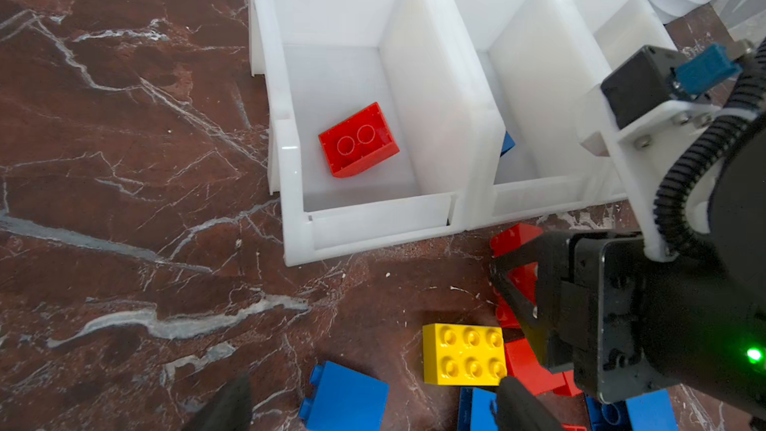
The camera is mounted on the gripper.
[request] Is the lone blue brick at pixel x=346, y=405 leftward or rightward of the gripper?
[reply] Left
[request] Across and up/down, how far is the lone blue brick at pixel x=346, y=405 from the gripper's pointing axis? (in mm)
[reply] Left: 13 mm / down: 86 mm
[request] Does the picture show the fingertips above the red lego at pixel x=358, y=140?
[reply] No
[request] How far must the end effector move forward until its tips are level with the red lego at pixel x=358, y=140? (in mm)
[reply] Approximately 166 mm
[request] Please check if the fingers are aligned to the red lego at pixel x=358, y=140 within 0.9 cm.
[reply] No
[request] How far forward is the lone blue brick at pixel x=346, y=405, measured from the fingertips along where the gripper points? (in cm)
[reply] Approximately 5.7 cm
